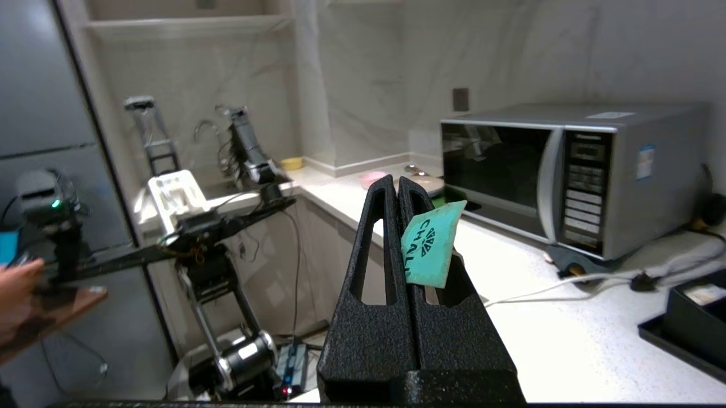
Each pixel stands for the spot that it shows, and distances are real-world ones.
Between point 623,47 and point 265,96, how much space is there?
1.62m

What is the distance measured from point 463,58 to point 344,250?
830mm

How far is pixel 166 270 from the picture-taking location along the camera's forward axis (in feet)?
4.98

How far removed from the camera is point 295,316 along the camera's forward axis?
1815 mm

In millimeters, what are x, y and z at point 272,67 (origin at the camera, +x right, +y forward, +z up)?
(-485, 2006, 730)

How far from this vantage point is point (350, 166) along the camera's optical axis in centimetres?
170.9

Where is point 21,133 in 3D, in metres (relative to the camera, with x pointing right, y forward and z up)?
(-1.091, 1.191, 0.227)

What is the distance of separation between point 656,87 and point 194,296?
1391 mm

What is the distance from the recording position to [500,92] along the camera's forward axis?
1271 millimetres

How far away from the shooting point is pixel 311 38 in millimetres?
1584

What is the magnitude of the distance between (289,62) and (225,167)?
2.127 feet

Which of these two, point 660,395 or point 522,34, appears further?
point 522,34

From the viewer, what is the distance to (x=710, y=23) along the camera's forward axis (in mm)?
757

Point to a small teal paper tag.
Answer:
(431, 244)

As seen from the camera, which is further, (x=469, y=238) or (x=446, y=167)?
(x=446, y=167)

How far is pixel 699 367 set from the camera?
0.49 metres

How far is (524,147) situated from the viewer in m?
0.81

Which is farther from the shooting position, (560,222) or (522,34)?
(522,34)
